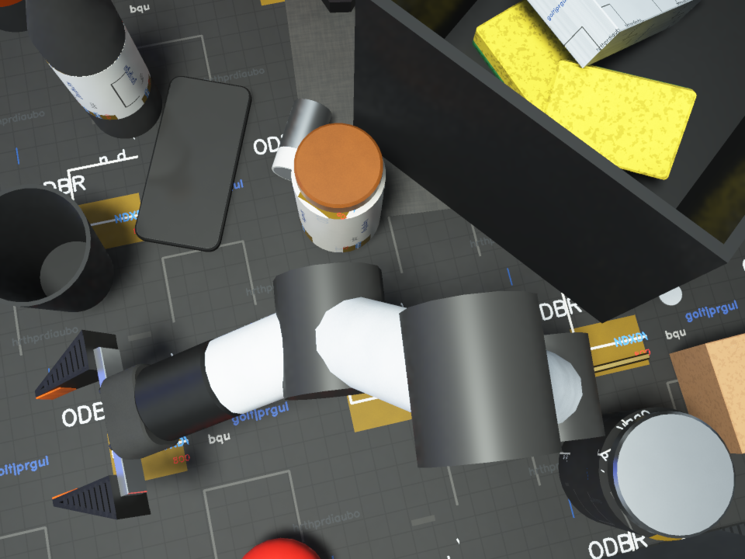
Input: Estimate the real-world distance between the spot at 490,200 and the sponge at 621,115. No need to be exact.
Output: 5 inches
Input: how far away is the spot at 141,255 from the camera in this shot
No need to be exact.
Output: 26 inches
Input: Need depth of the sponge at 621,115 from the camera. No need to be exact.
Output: 24 inches
